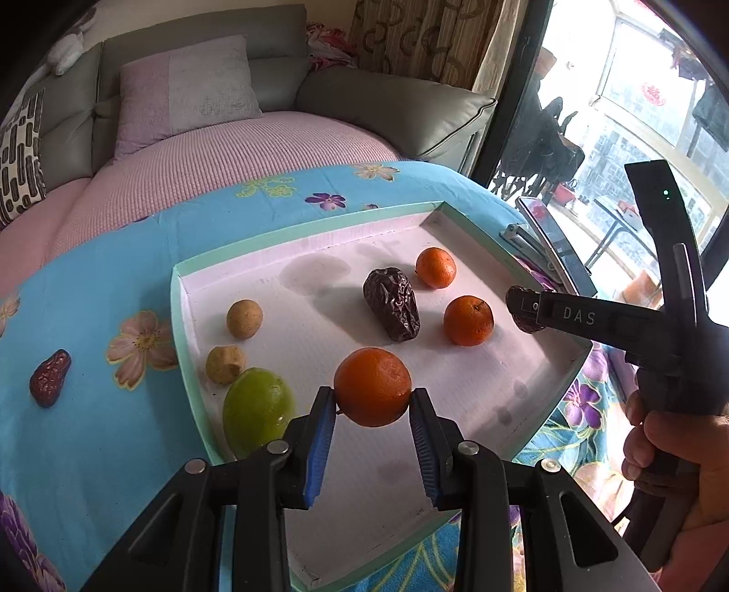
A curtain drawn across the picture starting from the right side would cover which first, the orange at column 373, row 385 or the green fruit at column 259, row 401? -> The orange
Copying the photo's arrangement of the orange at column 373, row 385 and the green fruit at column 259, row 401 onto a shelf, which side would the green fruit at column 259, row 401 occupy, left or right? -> Left
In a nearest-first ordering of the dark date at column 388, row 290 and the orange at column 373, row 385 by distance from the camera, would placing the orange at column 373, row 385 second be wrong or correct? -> Wrong
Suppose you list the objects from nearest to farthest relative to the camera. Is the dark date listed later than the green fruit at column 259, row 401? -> Yes
